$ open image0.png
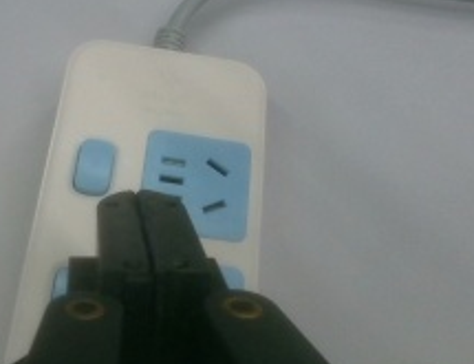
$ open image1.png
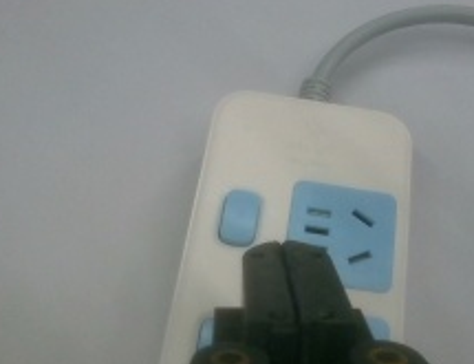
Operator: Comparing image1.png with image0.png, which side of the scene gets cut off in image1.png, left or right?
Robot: Right
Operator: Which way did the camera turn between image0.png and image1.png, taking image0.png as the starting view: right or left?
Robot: Left
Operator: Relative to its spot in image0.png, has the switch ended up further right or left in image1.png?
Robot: Right
